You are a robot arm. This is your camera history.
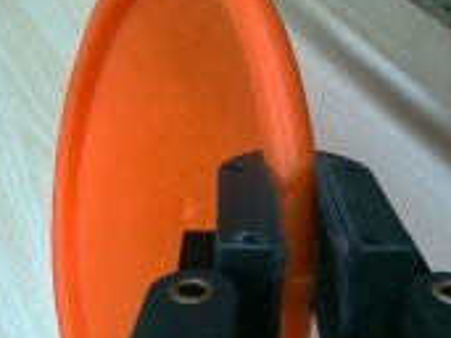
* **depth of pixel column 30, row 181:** 28.3 centimetres
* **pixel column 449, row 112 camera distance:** 22.1 centimetres
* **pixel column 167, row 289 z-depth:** 7.1 centimetres
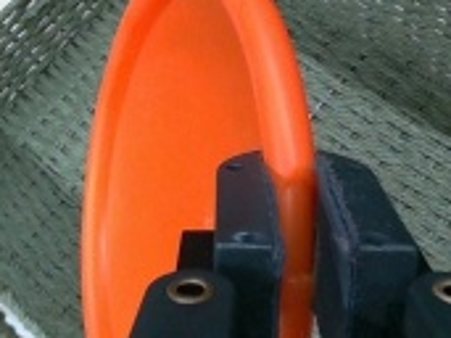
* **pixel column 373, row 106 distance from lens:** 35.6 centimetres
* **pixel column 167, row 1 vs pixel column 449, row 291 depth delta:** 12.8 centimetres
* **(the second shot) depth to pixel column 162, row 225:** 21.9 centimetres
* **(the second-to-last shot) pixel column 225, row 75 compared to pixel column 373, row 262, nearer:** pixel column 373, row 262
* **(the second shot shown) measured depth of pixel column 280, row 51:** 10.8 centimetres
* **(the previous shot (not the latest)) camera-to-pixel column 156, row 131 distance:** 20.9 centimetres
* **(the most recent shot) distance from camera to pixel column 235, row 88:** 17.8 centimetres
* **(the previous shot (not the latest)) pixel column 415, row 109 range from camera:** 22.6 centimetres
